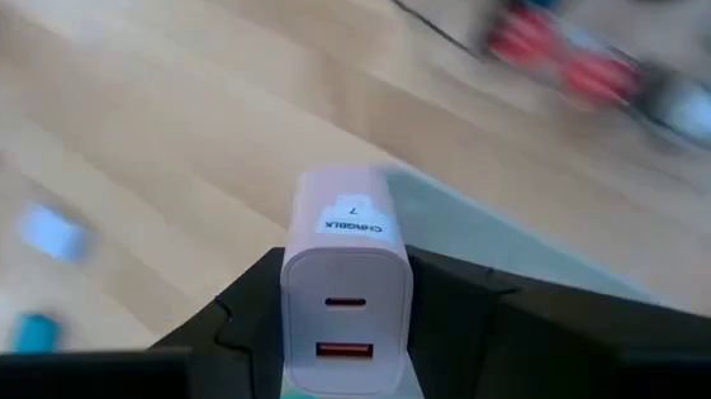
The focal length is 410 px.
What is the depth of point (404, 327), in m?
0.086
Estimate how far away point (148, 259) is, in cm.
37.5
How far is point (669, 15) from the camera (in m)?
0.264
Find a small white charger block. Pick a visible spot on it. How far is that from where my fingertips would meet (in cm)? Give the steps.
Where the fingertips would meet: pixel (343, 266), depth ~ 10.9 cm
Small white charger block: pixel (346, 275), depth ~ 8.3 cm
Forward = object depth - fingertip depth = 8.3 - 10.9 = -2.6 cm
Right of the fingertips ~ -0.2 cm
Down from the fingertips ~ -0.3 cm
Straight-line distance = sqrt(forward**2 + right**2 + down**2) = sqrt((-2.6)**2 + (-0.2)**2 + (-0.3)**2) = 2.6 cm
